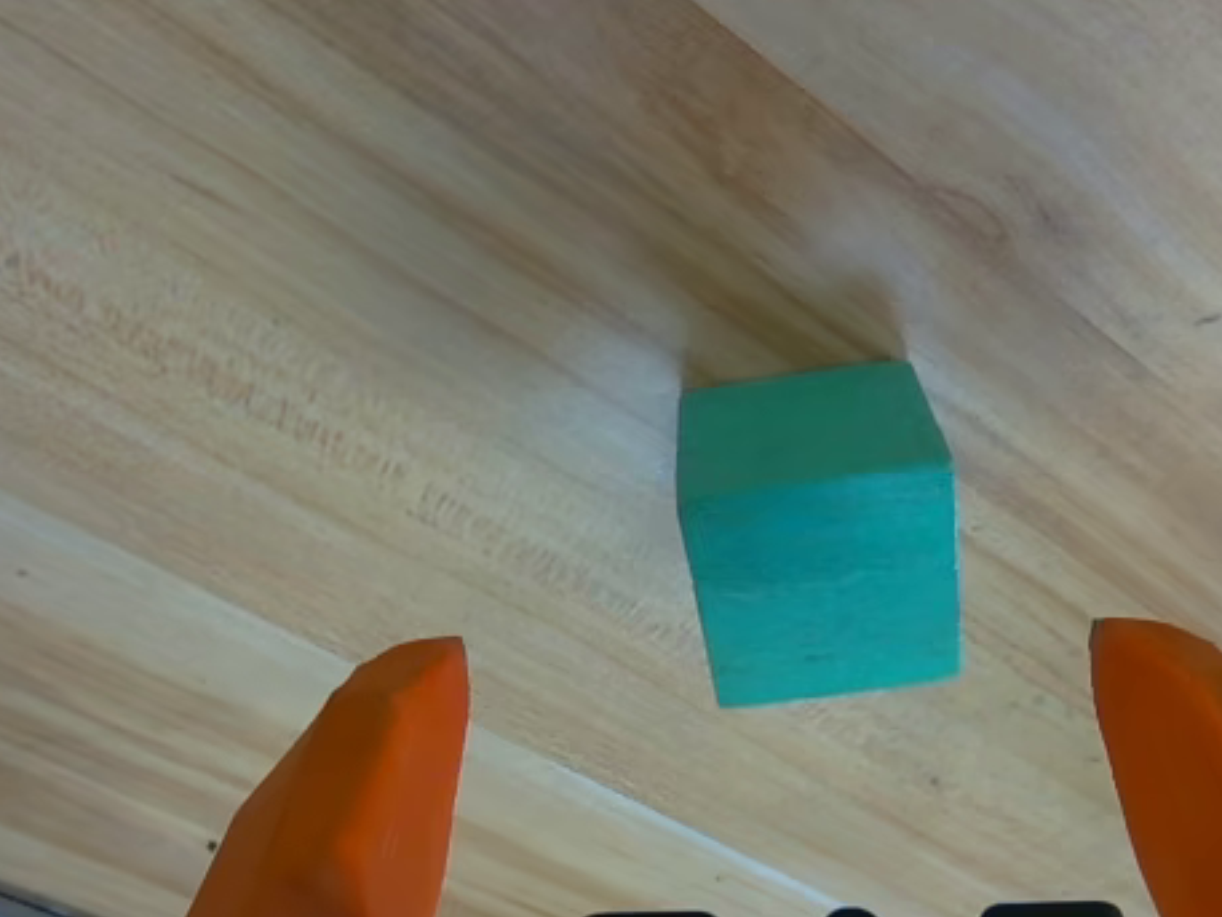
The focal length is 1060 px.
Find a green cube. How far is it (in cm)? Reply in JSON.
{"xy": [819, 533], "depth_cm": 15.5}
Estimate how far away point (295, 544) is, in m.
0.201
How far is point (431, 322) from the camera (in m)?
0.177
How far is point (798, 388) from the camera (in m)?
0.177
